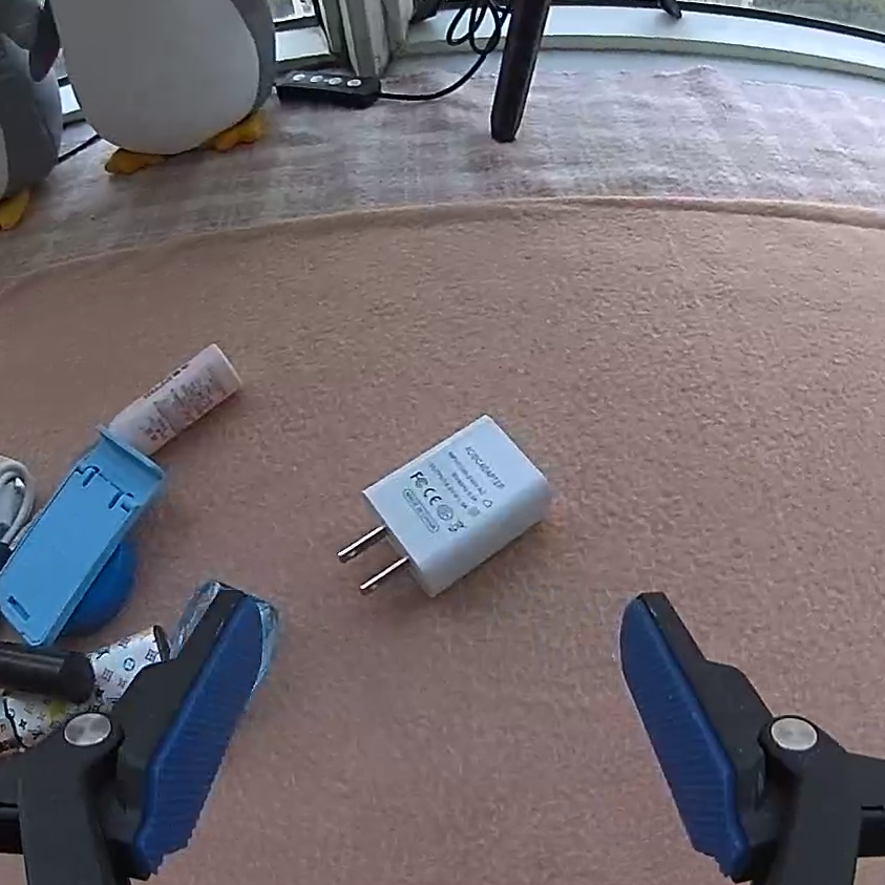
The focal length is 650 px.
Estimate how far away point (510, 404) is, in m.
0.23
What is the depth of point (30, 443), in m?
0.24
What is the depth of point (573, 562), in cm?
19.7
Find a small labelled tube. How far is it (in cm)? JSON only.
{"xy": [185, 396], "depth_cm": 22.4}
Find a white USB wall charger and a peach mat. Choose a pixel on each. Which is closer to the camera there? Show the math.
White USB wall charger: pixel (461, 501), depth ≈ 18.7 cm
Peach mat: pixel (751, 356), depth ≈ 23.3 cm
Compare the depths: 18.7 < 23.3
Closer to the camera: white USB wall charger
